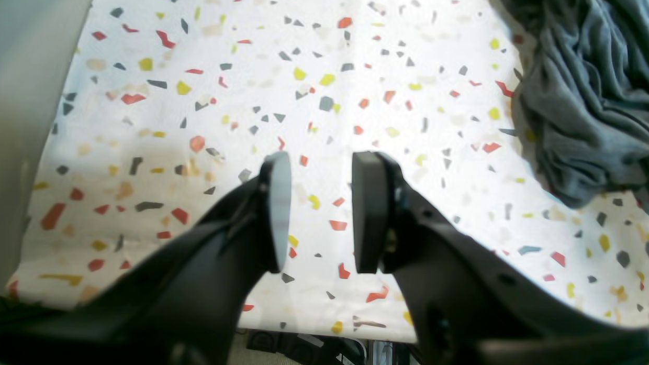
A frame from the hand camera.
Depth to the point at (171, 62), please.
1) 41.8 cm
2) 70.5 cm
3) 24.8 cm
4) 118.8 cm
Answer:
3
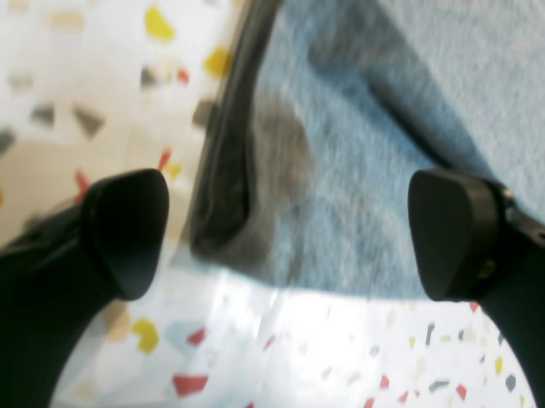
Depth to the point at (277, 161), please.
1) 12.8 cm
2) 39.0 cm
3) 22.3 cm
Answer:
1
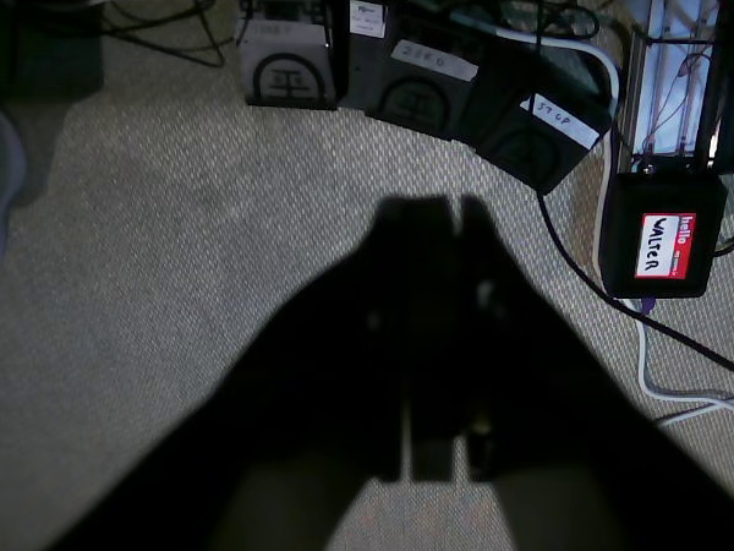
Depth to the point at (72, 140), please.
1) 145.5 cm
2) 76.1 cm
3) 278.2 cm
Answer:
2
